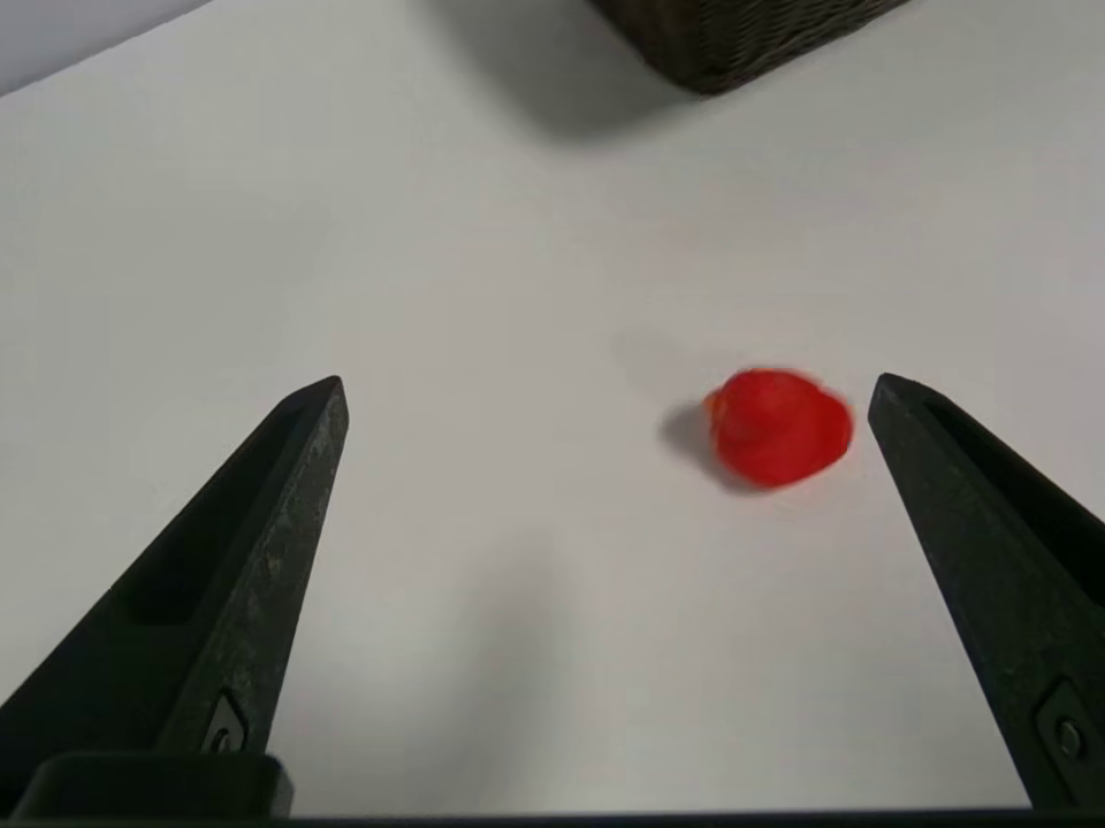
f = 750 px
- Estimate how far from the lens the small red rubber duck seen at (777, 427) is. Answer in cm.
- about 26.5 cm
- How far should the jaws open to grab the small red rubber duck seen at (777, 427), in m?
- about 0.050 m
